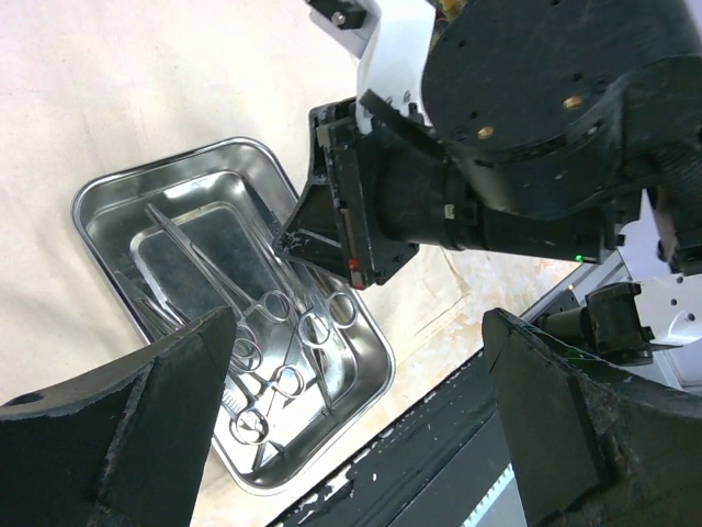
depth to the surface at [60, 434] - 6 centimetres.
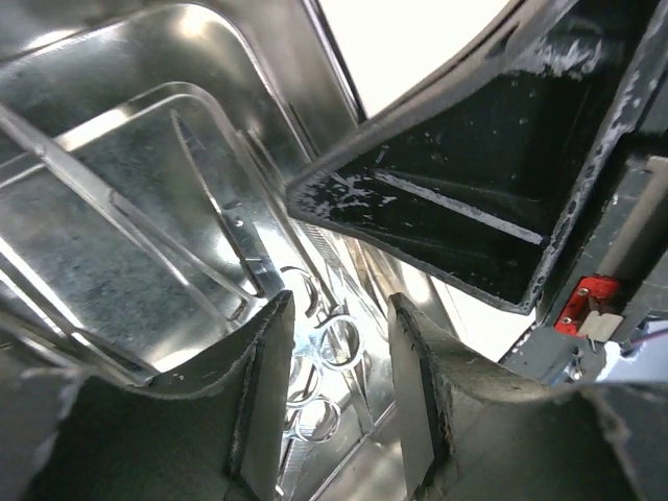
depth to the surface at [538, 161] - 10 centimetres.
